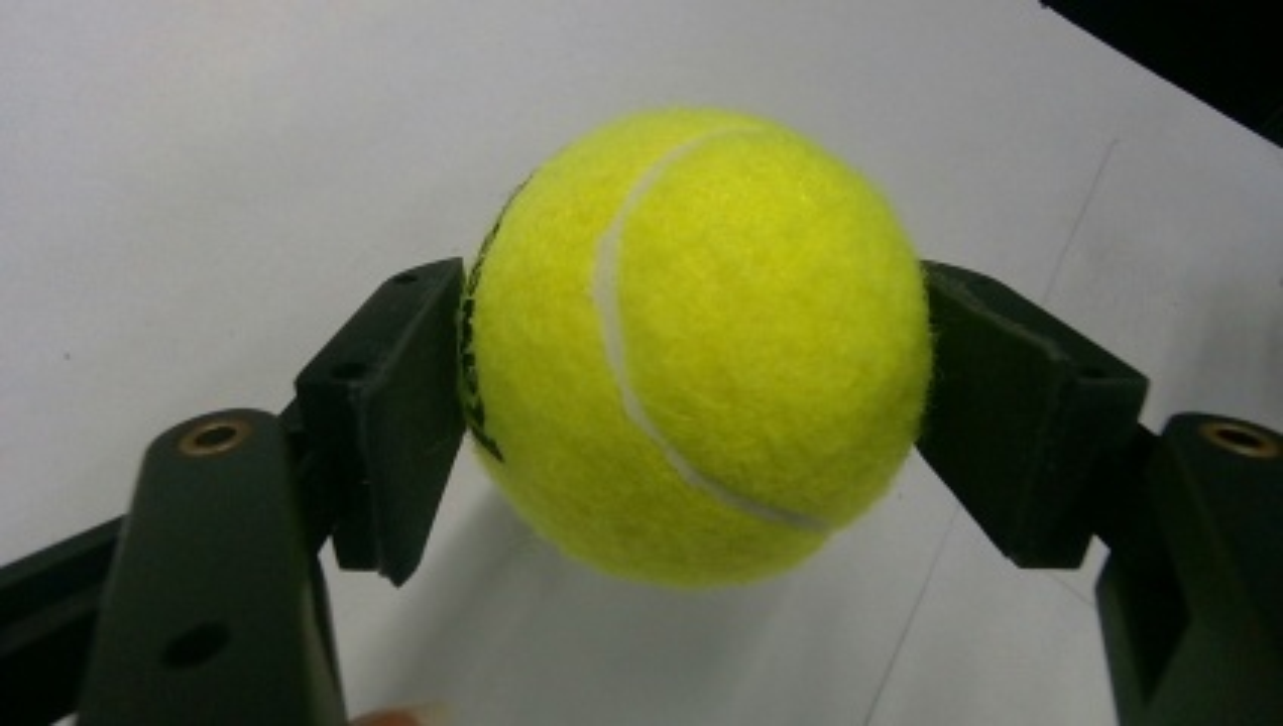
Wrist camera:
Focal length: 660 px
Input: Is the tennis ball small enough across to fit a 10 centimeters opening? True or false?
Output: True
